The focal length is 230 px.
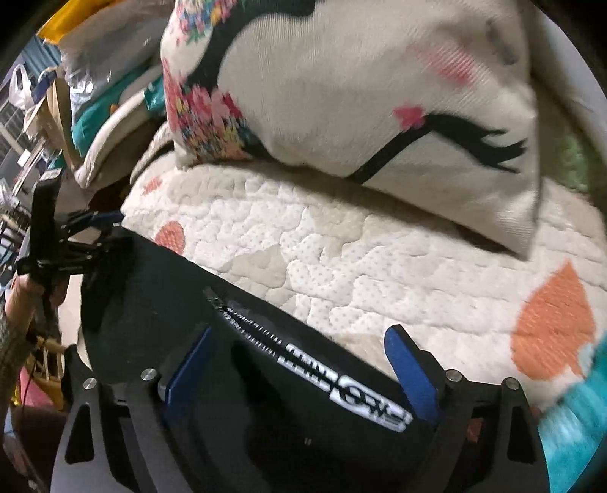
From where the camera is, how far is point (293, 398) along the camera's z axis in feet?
0.35

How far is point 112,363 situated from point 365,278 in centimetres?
23.1

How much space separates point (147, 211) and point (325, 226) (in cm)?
22.8

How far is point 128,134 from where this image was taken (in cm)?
30.9

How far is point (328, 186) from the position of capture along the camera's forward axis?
17.2 centimetres

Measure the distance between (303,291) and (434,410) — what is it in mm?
101

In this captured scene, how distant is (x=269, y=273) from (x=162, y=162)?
28.1 centimetres

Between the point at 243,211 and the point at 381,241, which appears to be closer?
the point at 381,241

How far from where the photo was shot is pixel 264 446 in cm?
9.6

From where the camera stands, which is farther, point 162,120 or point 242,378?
point 162,120

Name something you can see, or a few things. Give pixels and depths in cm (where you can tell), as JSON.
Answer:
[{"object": "white logo strip", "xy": [341, 383]}, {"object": "black pants", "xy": [246, 379], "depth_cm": 11.9}, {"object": "large printed cushion", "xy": [360, 94]}]

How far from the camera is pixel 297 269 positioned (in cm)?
15.5

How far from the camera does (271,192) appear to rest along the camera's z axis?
0.19 meters

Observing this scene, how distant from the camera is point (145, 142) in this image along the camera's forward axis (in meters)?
0.34

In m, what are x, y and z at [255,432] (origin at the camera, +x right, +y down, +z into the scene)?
(-0.025, 0.094, 0.102)

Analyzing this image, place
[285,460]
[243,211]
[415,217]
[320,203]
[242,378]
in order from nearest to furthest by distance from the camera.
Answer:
1. [285,460]
2. [242,378]
3. [415,217]
4. [320,203]
5. [243,211]

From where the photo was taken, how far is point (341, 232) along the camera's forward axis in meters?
0.15

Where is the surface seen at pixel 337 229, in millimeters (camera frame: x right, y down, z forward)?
(25, -22, 157)
